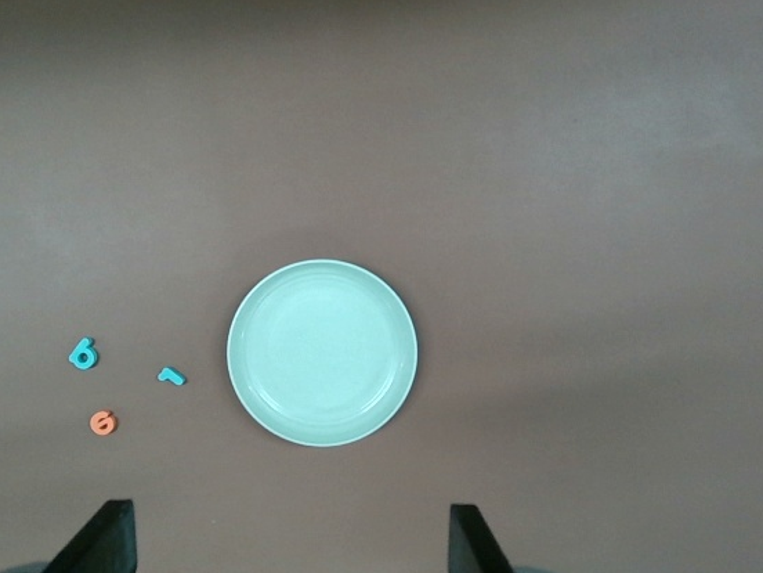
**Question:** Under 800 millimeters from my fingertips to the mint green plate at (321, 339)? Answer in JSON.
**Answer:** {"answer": true}

